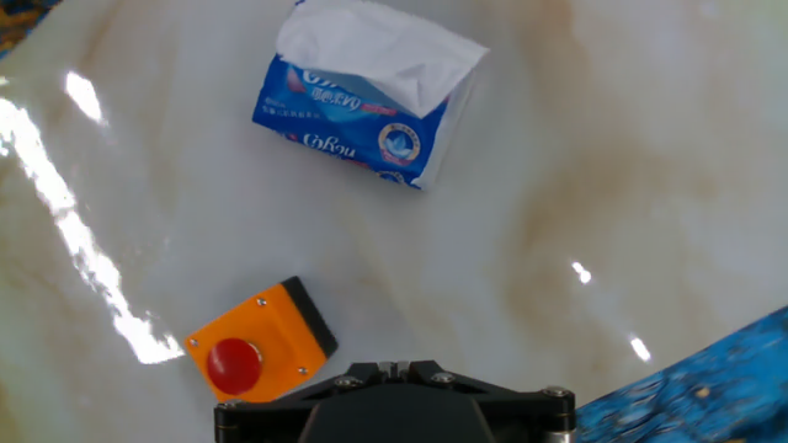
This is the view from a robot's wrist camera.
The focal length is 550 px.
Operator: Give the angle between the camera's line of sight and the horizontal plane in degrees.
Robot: 76
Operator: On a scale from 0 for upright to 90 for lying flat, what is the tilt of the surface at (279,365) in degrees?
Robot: 86
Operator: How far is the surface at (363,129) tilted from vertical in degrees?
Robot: 61
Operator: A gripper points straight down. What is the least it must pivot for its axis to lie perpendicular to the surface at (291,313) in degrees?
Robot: 89
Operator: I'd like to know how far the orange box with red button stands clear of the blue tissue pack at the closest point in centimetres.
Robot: 10.1
